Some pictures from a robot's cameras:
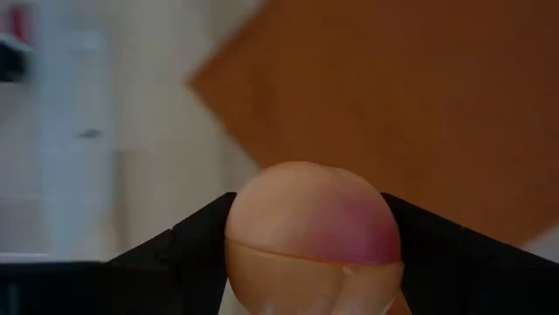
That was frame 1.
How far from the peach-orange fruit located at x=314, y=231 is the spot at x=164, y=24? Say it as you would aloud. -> Seven inches
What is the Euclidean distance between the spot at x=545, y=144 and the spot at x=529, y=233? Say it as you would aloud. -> Two inches
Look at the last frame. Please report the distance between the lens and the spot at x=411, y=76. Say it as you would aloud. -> Seven inches
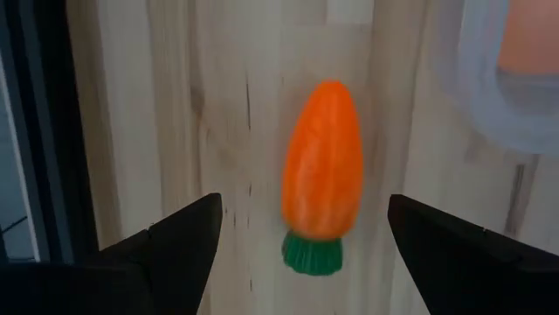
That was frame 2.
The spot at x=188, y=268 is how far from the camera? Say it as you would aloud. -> Three inches
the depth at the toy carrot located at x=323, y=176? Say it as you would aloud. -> Five inches
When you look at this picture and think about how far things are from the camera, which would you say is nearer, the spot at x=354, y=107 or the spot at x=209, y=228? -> The spot at x=209, y=228
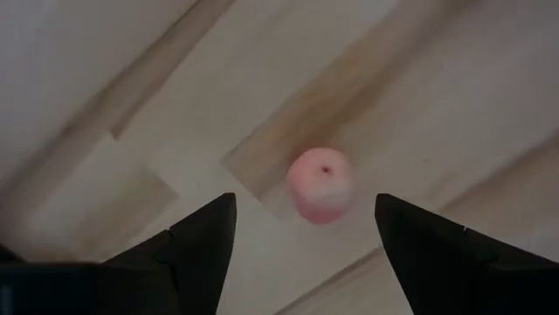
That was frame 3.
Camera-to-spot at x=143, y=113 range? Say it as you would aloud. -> Five inches
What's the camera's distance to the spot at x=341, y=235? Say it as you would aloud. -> Six inches
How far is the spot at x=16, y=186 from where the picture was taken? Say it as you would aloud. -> Five inches
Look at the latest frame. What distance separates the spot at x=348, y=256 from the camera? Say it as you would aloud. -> Six inches
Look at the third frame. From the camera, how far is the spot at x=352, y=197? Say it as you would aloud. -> Five inches
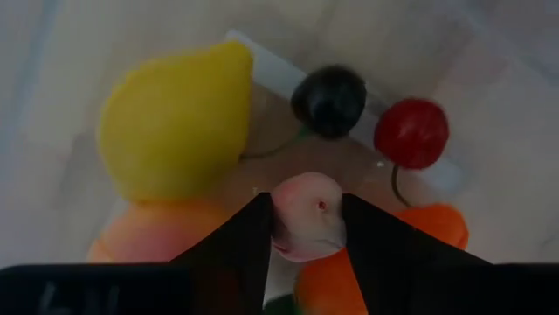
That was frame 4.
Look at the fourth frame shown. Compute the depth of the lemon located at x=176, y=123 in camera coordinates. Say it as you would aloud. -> Three inches
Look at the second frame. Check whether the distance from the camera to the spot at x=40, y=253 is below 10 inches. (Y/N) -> Y
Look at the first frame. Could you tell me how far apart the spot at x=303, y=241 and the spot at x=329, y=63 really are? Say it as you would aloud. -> Five inches
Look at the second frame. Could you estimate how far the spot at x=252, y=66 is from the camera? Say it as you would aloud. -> Five inches
